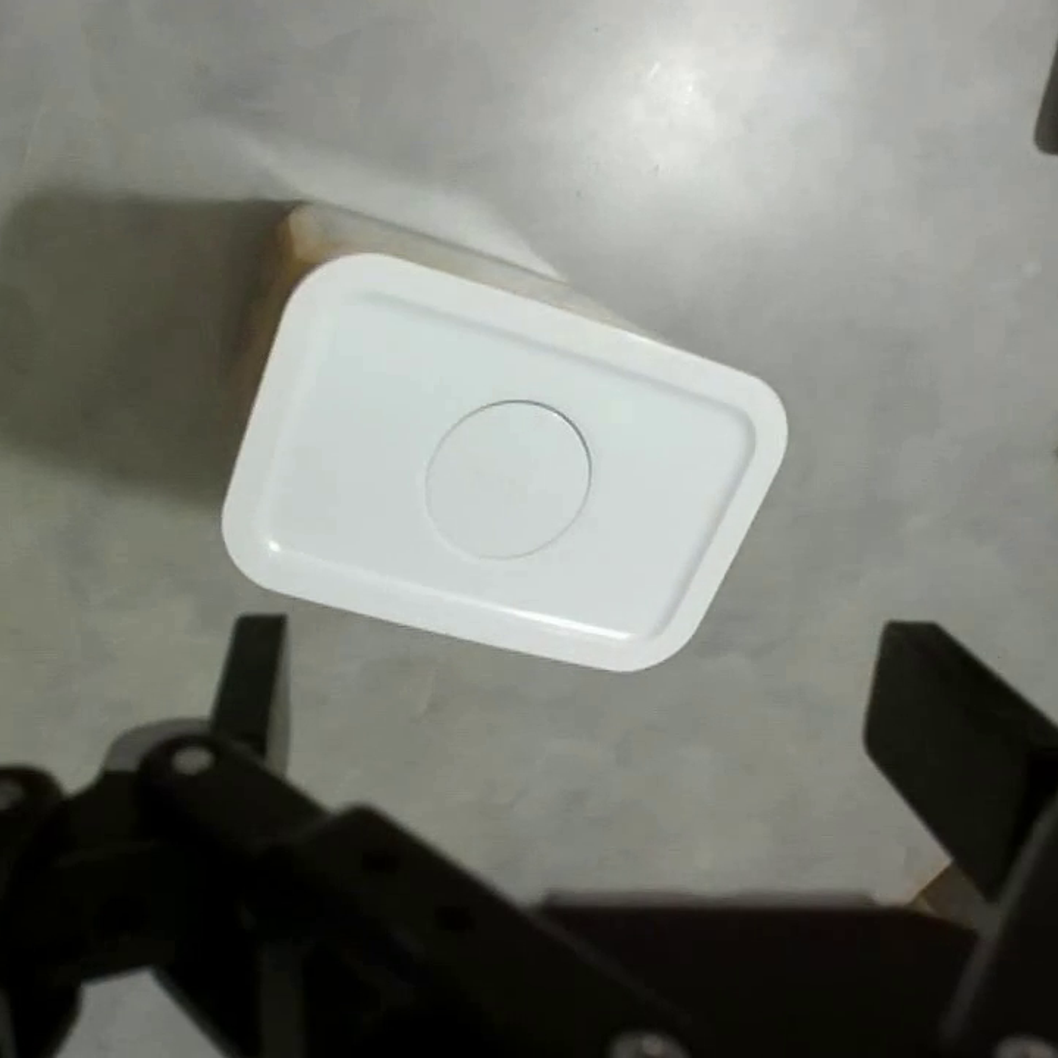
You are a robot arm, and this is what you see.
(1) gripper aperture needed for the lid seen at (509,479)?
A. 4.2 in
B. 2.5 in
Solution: A
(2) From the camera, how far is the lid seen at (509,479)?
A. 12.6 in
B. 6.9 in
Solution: A
